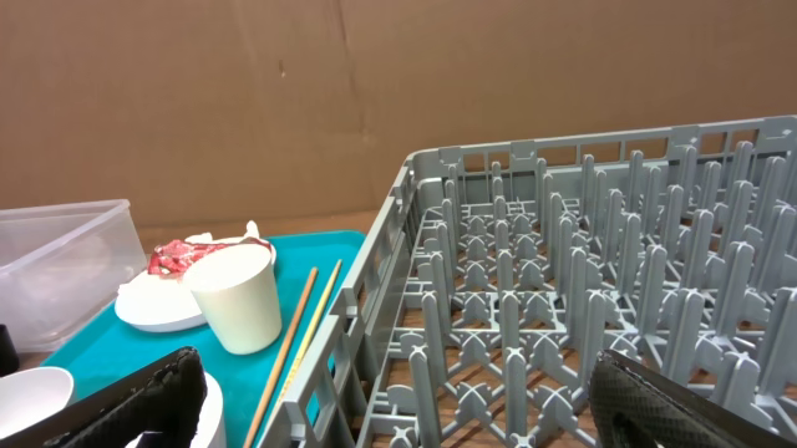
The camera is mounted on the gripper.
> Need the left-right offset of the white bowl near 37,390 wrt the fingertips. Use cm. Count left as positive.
30
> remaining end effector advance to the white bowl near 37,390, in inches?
7
